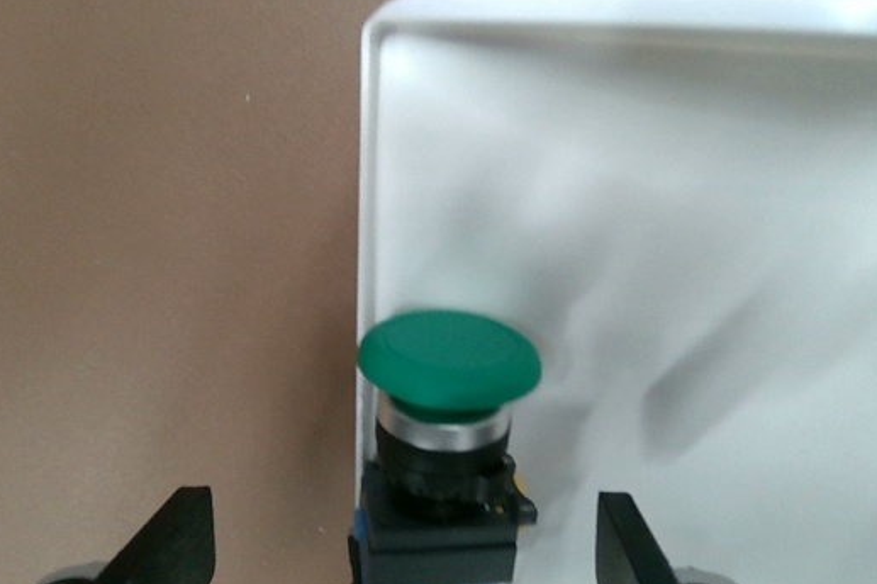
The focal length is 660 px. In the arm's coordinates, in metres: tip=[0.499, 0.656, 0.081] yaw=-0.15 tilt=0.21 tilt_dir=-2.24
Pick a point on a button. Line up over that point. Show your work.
Button: at (446, 496)
Spot straight below the gripper: (410, 508)
Offset right in the image ≈ 0.010 m
Offset up in the image ≈ 0.012 m
Image right, in the arm's axes = (cos(yaw), sin(yaw)) = (cos(-0.15), sin(-0.15)) = (0.989, -0.149)
Image up, in the arm's axes = (-sin(yaw), cos(yaw)) = (0.149, 0.989)
Move = offset right × image right + offset up × image up = 0.010 × (0.989, -0.149) + 0.012 × (0.149, 0.989) = (0.012, 0.010) m
Goal = tip + move = (0.499, 0.656) + (0.012, 0.010) = (0.511, 0.666) m
Distance to move = √(0.012² + 0.010²) = 0.016 m
Lined up already (within 0.02 m)? 0.016 < 0.02, so yes
